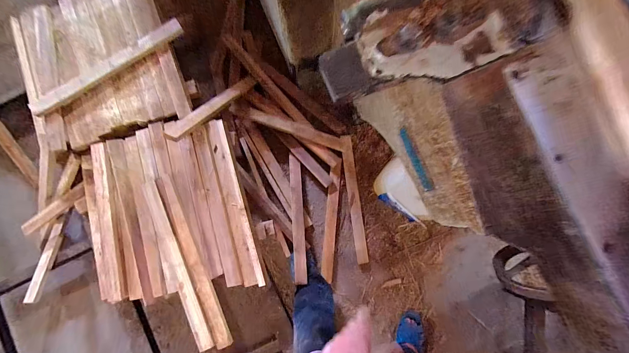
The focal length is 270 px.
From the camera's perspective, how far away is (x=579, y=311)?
333 millimetres

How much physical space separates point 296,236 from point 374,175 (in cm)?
39.8

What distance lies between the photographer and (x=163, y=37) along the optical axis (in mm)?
859

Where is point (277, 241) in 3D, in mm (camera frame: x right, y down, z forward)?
(-147, 257, 1088)

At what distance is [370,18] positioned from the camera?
0.915 feet

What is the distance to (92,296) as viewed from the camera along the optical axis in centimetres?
106.5

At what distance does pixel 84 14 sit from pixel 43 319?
115.2 centimetres

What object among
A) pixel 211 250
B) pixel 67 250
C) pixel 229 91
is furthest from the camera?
pixel 67 250

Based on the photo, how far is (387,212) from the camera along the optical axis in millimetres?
1102

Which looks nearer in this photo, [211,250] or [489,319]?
[211,250]

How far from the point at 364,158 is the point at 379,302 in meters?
0.567

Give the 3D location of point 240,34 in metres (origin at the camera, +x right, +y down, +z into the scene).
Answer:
(-0.307, -0.591, 1.142)

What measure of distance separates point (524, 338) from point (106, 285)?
4.623 ft

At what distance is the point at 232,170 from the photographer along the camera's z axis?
80.9 centimetres

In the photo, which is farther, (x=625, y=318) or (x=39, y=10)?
(x=39, y=10)

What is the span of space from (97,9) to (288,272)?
44.04 inches

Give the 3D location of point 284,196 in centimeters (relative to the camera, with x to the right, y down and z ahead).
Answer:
(-11.5, 7.9, 106.9)

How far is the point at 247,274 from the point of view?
804 millimetres

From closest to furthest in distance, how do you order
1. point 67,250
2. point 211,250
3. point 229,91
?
point 211,250 → point 229,91 → point 67,250

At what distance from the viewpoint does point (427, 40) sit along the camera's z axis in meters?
0.287

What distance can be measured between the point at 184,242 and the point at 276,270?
16.64 inches

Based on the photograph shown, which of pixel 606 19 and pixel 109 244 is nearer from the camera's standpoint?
pixel 606 19

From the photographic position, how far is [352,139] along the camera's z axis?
1116mm
